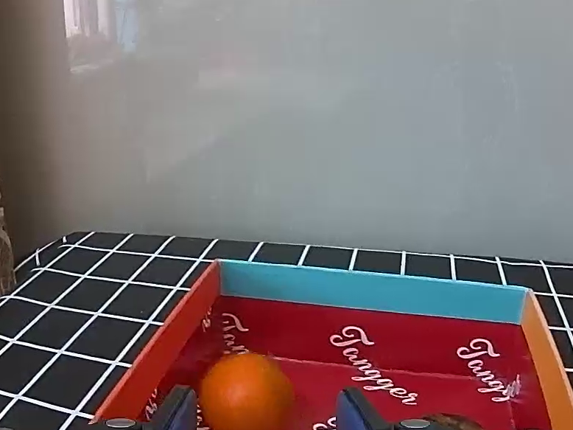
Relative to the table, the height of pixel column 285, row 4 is 190 millimeters.
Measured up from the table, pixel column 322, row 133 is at 81 millimeters.
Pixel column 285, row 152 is 64 millimeters above the table.
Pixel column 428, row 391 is 0 millimeters above the table.
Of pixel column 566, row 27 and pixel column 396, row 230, pixel column 566, row 27 is higher.
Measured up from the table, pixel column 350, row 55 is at 148 millimeters.
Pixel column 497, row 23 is 183 millimeters above the table.
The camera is 183 millimeters above the table.
